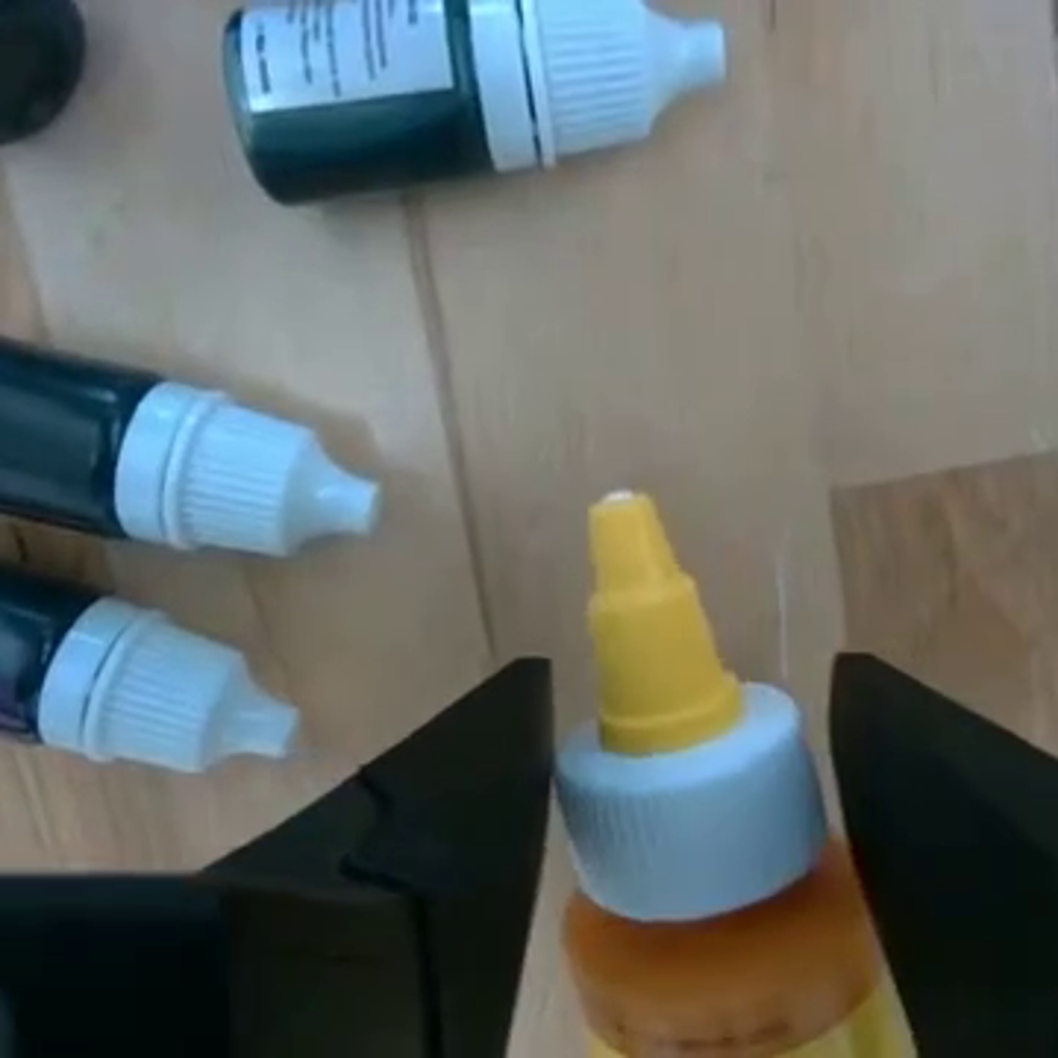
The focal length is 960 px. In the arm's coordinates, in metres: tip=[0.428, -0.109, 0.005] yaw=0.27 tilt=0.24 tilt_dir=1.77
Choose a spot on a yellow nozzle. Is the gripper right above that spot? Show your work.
Yellow nozzle: at (659, 648)
Where the gripper would land: (699, 703)
Gap right in the image ~ -0.006 m
Gap up in the image ~ 0.010 m
Image right, in the arm's axes = (cos(yaw), sin(yaw)) = (cos(0.27), sin(0.27)) = (0.964, 0.267)
Image up, in the arm's axes = (-sin(yaw), cos(yaw)) = (-0.267, 0.964)
Move = gap right * image right + gap up * image up = -0.006 * (0.964, 0.267) + 0.010 * (-0.267, 0.964) = (-0.008, 0.008) m
New position = tip + move = (0.428, -0.109) + (-0.008, 0.008) = (0.420, -0.101) m
Distance to move = sqrt((-0.008)**2 + 0.008**2) = 0.011 m
Lined up (within 0.02 m)? 0.011 < 0.02, so yes
